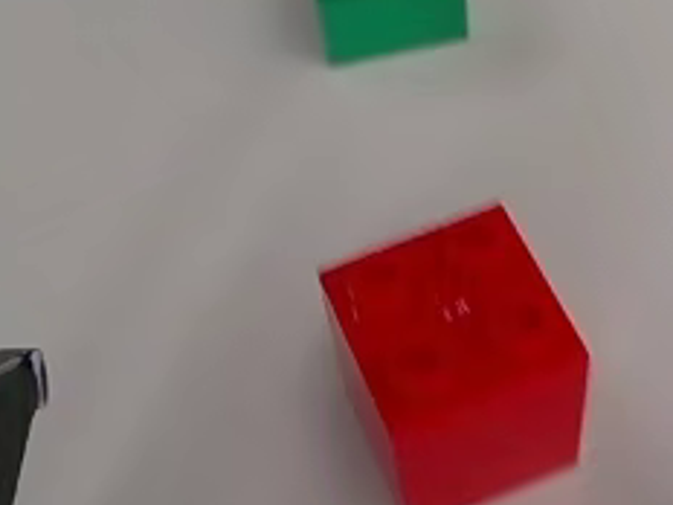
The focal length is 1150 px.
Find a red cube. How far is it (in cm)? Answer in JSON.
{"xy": [456, 338], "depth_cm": 15.8}
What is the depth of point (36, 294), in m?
0.217
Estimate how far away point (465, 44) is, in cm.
24.3
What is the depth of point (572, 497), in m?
0.184
